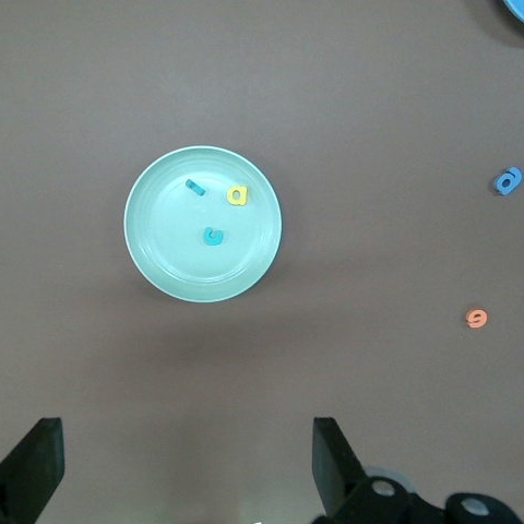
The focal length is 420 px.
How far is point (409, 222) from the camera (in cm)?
55.2
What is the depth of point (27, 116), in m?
0.53
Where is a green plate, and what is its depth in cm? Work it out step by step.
Pixel: (177, 199)
Opposite edges: (124, 224), (281, 224)
Size in the image = 281 - 124 = 157 px
True size ≈ 19.6 cm
Distance = focal length * true size / size in the image = 420 * 19.6 / 157 = 52.4 cm
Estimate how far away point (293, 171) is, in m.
0.54
